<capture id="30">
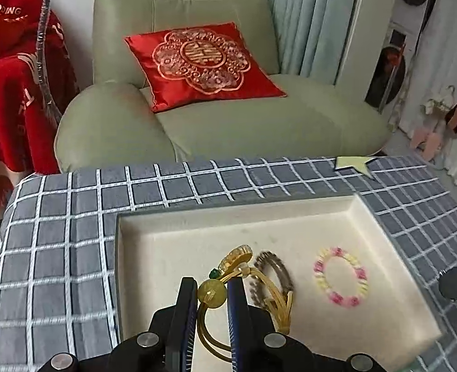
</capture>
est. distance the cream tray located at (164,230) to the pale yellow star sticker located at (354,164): 34.7cm
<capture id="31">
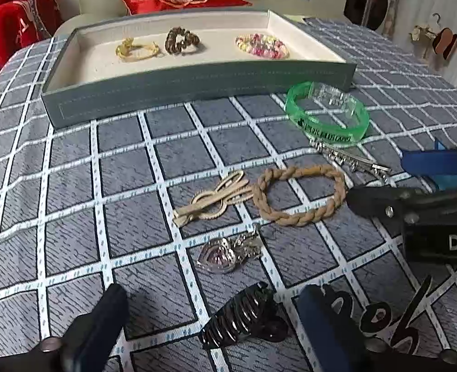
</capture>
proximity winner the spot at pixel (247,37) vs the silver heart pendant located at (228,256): the silver heart pendant located at (228,256)
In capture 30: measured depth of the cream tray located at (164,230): 28.0cm
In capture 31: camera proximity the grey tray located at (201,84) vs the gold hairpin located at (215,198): the gold hairpin
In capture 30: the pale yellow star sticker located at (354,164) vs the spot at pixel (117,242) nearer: the spot at pixel (117,242)
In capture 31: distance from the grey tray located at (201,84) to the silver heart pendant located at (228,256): 14.6cm
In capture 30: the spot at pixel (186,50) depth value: 80.2cm
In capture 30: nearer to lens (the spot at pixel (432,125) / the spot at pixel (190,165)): the spot at pixel (190,165)
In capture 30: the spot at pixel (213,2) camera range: 98.2cm
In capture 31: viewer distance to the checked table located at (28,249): 12.8cm
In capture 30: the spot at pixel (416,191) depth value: 43.5cm
